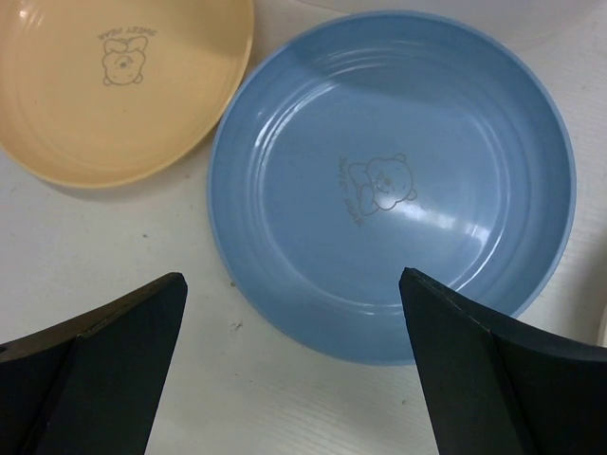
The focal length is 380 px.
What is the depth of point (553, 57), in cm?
22.6
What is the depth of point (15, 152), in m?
0.243
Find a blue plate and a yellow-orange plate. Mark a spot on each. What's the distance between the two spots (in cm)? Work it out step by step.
Blue plate: pixel (393, 142), depth ≈ 23.1 cm
Yellow-orange plate: pixel (115, 85), depth ≈ 26.0 cm
Gap across the image ≈ 19.3 cm
Depth gap = 26.0 − 23.1 = 2.9 cm
Distance = √(gap across the image² + depth gap²) = √(19.3² + 2.9²) = 19.5 cm
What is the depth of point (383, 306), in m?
0.219
